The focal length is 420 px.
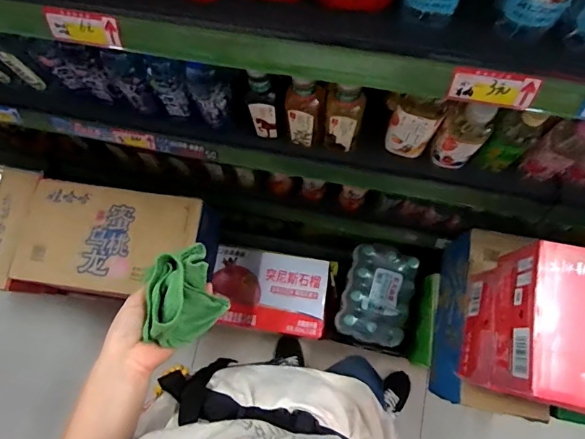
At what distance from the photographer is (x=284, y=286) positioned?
1098 mm

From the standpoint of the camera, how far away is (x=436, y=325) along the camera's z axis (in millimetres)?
1024

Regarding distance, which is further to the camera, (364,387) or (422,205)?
(422,205)

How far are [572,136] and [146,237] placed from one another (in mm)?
794

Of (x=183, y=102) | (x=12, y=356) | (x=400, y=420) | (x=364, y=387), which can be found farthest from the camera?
(x=12, y=356)

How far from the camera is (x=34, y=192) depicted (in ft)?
3.02

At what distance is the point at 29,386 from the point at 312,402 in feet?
4.87

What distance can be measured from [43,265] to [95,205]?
159 mm

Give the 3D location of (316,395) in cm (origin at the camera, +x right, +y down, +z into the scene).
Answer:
(2.6, 19.1, 45.8)

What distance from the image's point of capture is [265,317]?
1083 mm

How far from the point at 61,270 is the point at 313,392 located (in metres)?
0.65

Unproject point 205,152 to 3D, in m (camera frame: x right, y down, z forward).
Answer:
(-0.167, -0.127, 0.803)

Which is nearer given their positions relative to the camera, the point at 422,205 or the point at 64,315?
the point at 422,205

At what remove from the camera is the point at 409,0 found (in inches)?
16.65

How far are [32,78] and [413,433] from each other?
140.2 centimetres

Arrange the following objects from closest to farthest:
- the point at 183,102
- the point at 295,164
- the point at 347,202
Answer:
the point at 183,102
the point at 295,164
the point at 347,202

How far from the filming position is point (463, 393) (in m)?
0.81

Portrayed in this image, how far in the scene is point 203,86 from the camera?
2.238ft

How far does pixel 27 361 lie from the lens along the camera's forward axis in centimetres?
151.3

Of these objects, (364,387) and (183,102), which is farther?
(183,102)

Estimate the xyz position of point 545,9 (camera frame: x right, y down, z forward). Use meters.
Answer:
(0.240, -0.199, 0.396)

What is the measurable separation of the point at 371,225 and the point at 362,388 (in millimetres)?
665

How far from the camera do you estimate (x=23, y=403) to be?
4.912 ft
